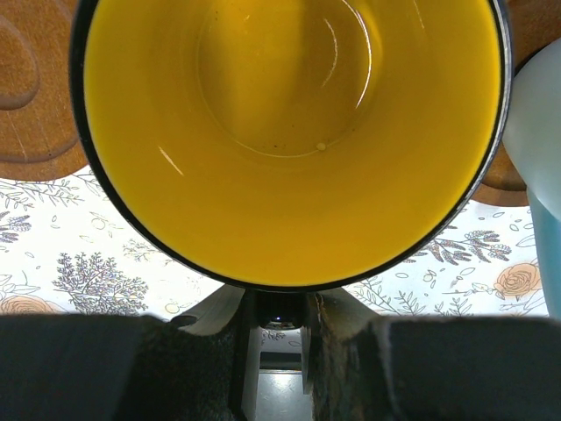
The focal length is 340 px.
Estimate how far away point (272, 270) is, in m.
0.089
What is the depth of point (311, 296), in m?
0.092
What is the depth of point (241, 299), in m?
0.090
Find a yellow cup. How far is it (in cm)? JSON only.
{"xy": [289, 144], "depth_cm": 14.5}
